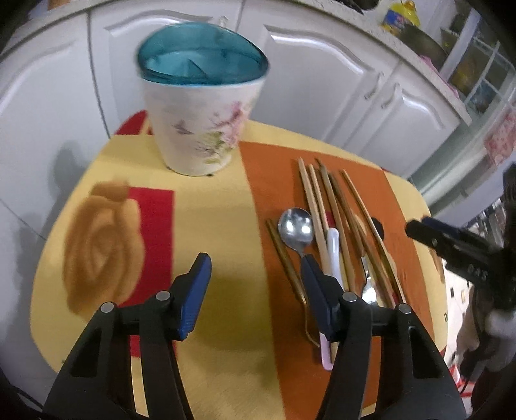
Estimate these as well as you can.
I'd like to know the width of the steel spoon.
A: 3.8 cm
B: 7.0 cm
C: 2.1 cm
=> A
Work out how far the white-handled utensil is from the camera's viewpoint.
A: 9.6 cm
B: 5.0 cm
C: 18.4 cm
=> C
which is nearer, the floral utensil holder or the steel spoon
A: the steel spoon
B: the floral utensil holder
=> B
